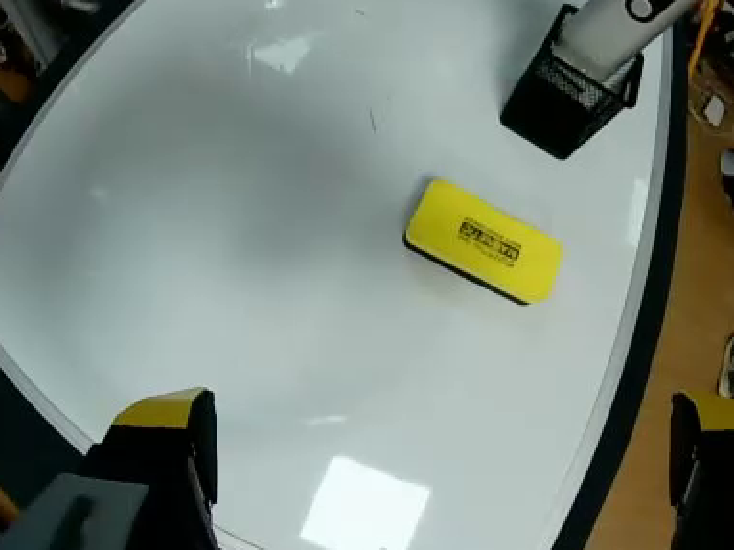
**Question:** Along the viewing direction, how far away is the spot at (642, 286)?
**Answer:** It's about 294 mm away.

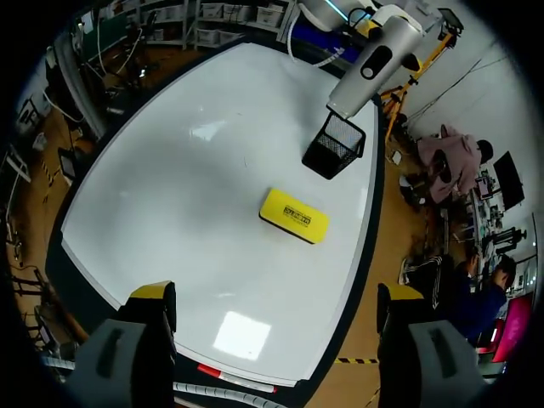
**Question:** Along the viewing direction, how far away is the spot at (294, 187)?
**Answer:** It's about 320 mm away.

